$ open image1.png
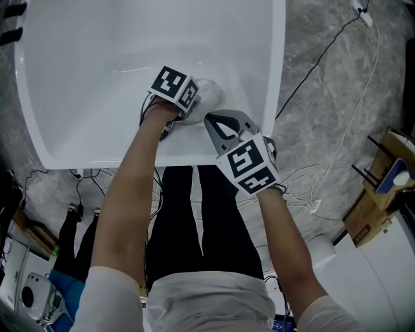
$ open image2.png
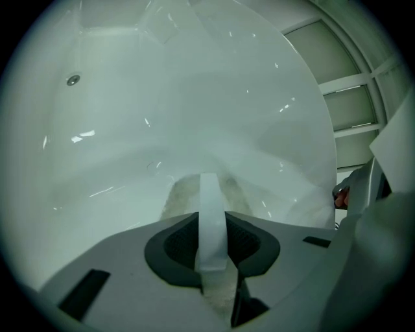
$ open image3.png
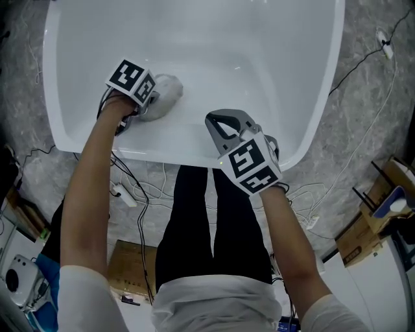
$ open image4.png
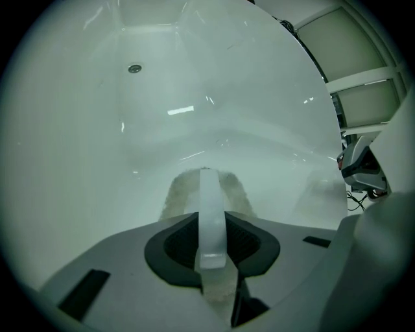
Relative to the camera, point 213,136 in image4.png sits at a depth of 42.4 cm.
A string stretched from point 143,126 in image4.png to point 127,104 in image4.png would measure 11.9 cm.
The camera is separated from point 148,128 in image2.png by 30.9 cm.
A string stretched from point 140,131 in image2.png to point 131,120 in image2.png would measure 5.6 cm.
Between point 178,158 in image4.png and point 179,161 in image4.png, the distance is 1.3 cm.
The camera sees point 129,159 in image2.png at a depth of 27.4 cm.
